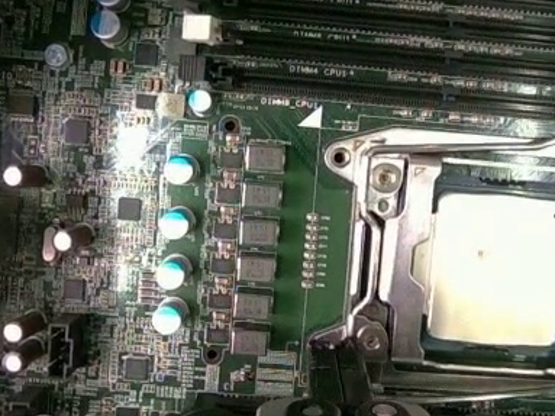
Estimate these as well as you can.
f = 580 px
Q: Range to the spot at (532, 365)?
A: about 16.7 centimetres
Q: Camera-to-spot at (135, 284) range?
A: about 17.0 centimetres
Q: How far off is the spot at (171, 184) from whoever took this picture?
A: about 16.7 centimetres
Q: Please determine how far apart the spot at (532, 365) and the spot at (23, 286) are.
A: about 15.0 centimetres
